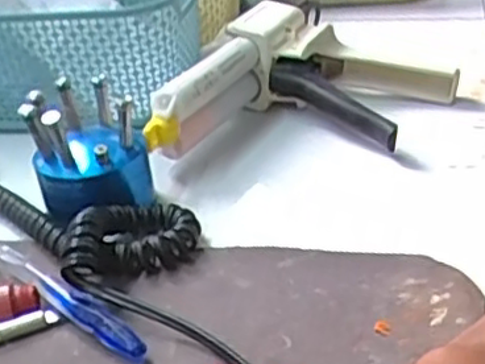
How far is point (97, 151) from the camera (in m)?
0.387
